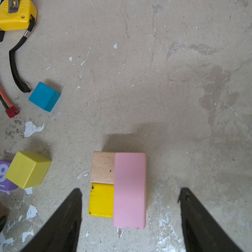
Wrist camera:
Q: In gripper-forward terms, how far away is the yellow wooden block @ <101, 200> from the tips (m)? Reply in plain English.
A: Something like 0.048 meters.
Q: how far from the pink flat wooden bar @ <129, 189> are the gripper tips right now
I need it in m. Reply in plain English.
A: The gap is 0.063 meters.
Q: What's the remaining forward stroke to the tan wooden block @ <102, 168> (m)? Reply in plain English.
A: Roughly 0.067 meters.
Q: For the fingers to point straight at the yellow wooden block @ <101, 200>, how much horizontal and vertical travel is needed (m)? Reply in plain English.
A: 0.027 meters left and 0.070 meters down should do it.
Q: How far do the fingertips need to slide left or right to match up with the tan wooden block @ <102, 168> (m)? Reply in plain English.
A: Roughly 0.027 meters left for the tan wooden block @ <102, 168>.
